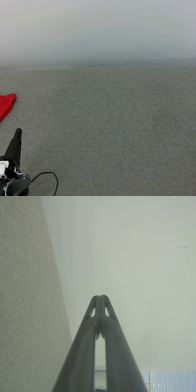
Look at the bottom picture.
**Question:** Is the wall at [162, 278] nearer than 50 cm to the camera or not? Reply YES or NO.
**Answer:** NO

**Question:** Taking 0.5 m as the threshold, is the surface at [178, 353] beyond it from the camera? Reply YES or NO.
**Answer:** YES

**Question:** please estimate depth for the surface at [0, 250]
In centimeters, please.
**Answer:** About 17.8 cm.

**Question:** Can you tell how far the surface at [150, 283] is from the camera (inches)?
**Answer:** Depth: 25.5 in.

